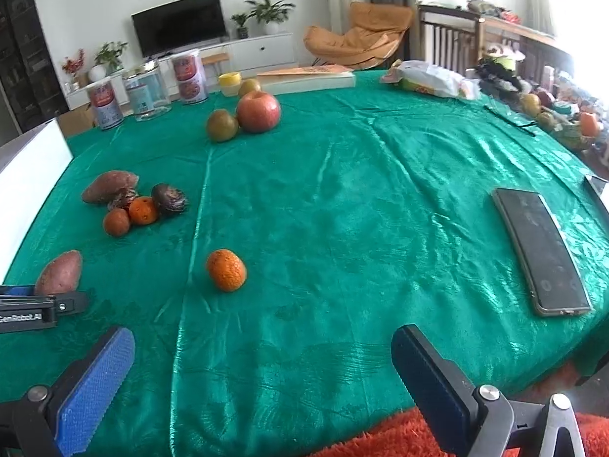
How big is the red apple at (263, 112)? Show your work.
Real size ≈ 6.6 cm
Opposite edges: (236, 112), (281, 112)
Size in the image = 281 - 236 = 45 px
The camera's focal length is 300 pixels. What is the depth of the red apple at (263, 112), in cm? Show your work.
Depth = focal length · real size / size in the image = 300 · 6.6 / 45 = 44.0 cm
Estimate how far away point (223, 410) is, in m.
0.17
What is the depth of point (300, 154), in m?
0.37
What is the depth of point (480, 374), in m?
0.15
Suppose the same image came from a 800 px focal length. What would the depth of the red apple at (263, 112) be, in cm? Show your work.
Depth = focal length · real size / size in the image = 800 · 6.6 / 45 = 117.3 cm
